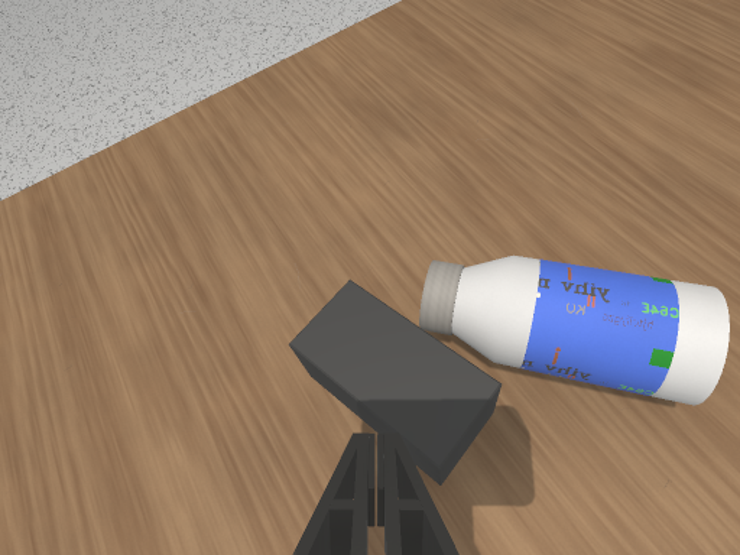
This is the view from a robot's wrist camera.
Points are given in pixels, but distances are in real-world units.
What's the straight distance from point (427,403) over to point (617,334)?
7.0 centimetres
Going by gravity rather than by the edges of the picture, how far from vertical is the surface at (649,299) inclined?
84°
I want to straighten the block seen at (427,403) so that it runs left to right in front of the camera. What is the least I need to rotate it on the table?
41°
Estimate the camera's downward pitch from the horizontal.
58°
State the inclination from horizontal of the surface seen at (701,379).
59°
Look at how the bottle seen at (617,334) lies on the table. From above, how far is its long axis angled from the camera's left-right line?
16°
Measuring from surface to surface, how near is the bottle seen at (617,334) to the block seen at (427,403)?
0.6 centimetres
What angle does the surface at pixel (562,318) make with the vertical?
63°
